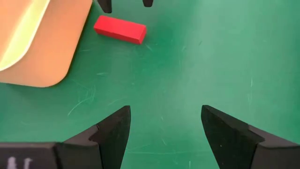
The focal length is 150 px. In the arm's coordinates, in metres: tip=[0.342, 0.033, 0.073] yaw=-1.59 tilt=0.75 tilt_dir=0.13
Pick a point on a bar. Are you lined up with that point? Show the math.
Bar: at (120, 28)
Going straight down, the gripper lands at: (168, 125)
Error right in the image ≈ -0.064 m
Error up in the image ≈ 0.135 m
Image right, in the arm's axes = (cos(yaw), sin(yaw)) = (cos(-1.59), sin(-1.59)) = (-0.019, -1.000)
Image up, in the arm's axes = (-sin(yaw), cos(yaw)) = (1.000, -0.019)
Move = error right · image right + error up · image up = -0.064 · (-0.019, -1.000) + 0.135 · (1.000, -0.019) = (0.136, 0.061) m
Goal = tip + move = (0.342, 0.033) + (0.136, 0.061) = (0.478, 0.094) m
Length of the move = √(0.136² + 0.061²) = 0.149 m
Lined up (within 0.02 m)? 0.149 ≥ 0.02, so no
